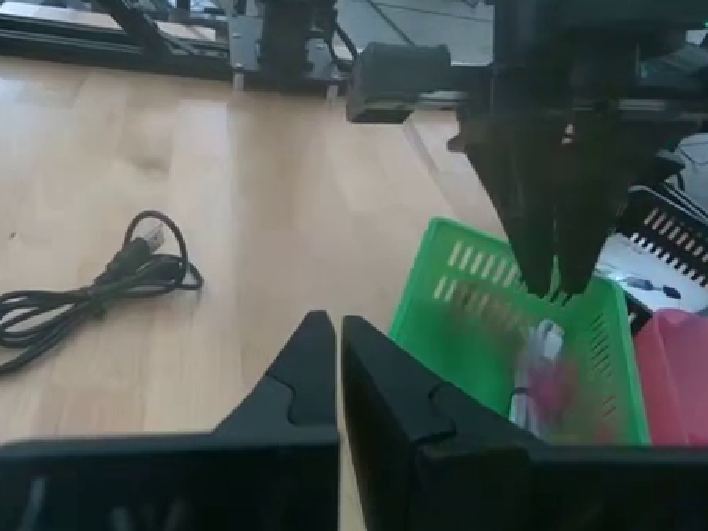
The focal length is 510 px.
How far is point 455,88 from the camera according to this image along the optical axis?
21.0 centimetres

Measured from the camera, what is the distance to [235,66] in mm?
541

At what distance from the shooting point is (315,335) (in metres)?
0.096

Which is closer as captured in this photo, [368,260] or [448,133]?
[368,260]

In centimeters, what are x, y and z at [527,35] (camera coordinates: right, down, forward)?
(6.7, -9.0, 20.3)

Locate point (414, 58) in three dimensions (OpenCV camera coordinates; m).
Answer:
(0.023, -0.079, 0.196)

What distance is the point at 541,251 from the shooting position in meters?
0.232

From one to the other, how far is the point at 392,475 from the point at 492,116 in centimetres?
17.7

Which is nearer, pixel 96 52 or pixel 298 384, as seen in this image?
pixel 298 384

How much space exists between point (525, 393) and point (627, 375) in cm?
4.8

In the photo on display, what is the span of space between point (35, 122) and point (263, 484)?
1.545ft

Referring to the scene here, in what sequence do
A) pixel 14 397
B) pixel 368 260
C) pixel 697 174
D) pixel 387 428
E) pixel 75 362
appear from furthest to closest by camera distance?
1. pixel 697 174
2. pixel 368 260
3. pixel 75 362
4. pixel 14 397
5. pixel 387 428

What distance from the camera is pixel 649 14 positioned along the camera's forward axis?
6.68 inches

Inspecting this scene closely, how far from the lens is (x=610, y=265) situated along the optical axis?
0.397 metres

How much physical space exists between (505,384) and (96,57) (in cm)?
51.1

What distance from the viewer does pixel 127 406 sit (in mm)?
229

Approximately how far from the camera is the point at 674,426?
0.710ft
